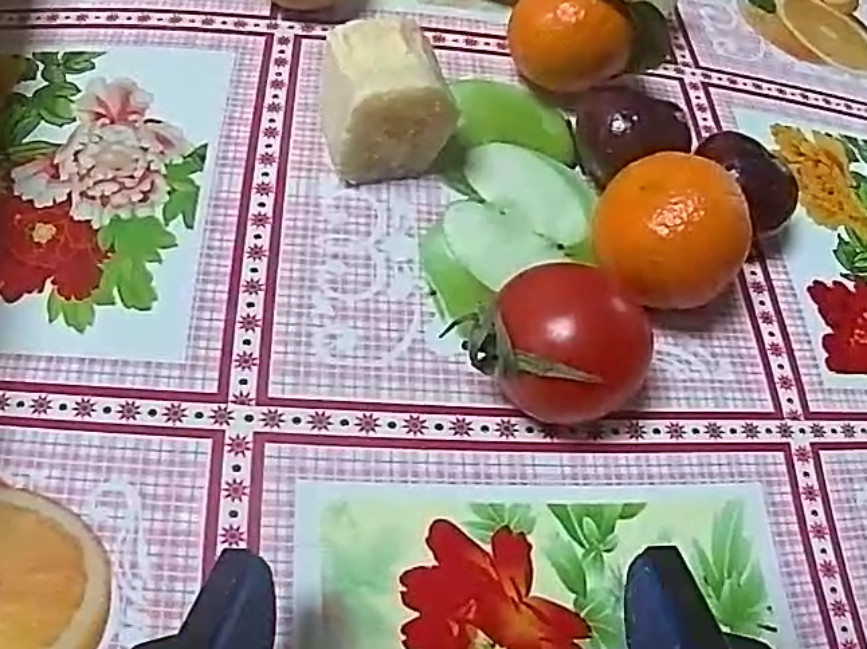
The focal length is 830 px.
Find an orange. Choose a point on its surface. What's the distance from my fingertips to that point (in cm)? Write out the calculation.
Where the fingertips would meet: at (446, 568), depth ≈ 13.1 cm
Orange: at (671, 220), depth ≈ 16.9 cm
Forward = object depth - fingertip depth = 16.9 - 13.1 = 3.8 cm
Right of the fingertips ≈ 4.7 cm
Down from the fingertips ≈ -6.3 cm
Distance = √(forward² + right² + down²) = √(3.8² + 4.7² + (-6.3)²) = 8.7 cm
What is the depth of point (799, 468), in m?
0.17
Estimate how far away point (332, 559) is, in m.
0.15
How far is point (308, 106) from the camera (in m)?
0.21
